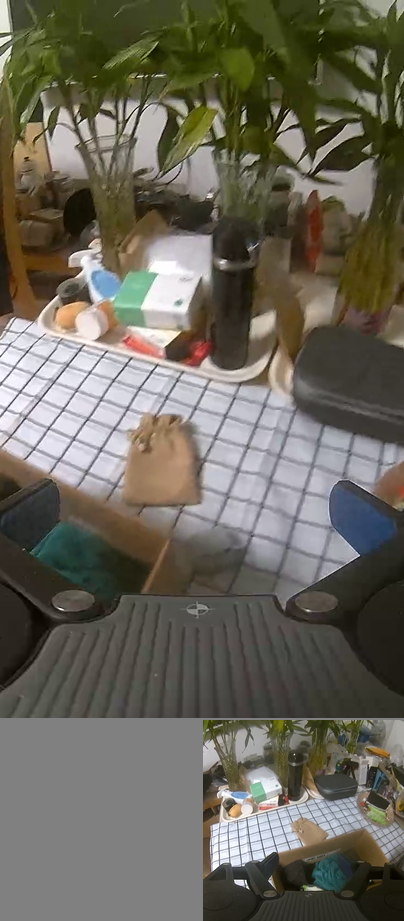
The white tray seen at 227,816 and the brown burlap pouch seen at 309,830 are 15.0 inches apart.
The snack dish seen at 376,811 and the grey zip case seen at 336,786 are 9.0 inches apart.
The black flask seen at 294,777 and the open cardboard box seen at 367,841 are 15.0 inches apart.
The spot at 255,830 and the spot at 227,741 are 16.2 inches apart.
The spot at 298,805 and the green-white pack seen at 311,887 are 15.4 inches apart.
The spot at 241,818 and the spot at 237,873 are 19.4 inches apart.
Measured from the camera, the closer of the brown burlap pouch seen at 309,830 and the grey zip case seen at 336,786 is the brown burlap pouch.
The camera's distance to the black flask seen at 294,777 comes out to 20.9 inches.
